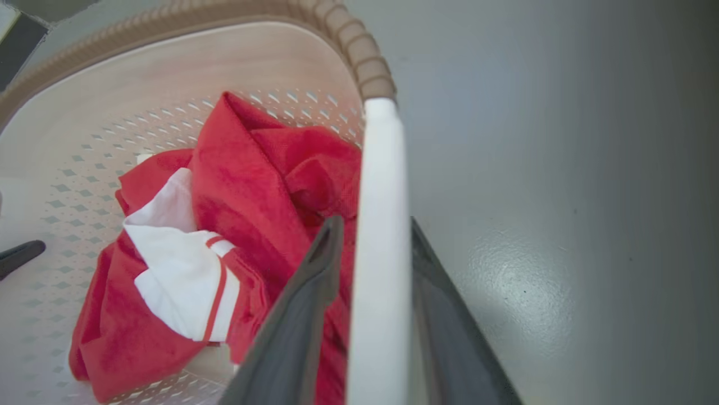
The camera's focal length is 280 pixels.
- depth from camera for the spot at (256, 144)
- Approx. 15.5 centimetres
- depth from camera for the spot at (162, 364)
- Approx. 17.5 centimetres
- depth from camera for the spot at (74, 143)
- Approx. 18.4 centimetres
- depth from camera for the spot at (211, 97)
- Approx. 16.2 centimetres
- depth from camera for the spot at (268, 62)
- Approx. 13.3 centimetres
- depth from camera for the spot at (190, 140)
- Approx. 20.0 centimetres
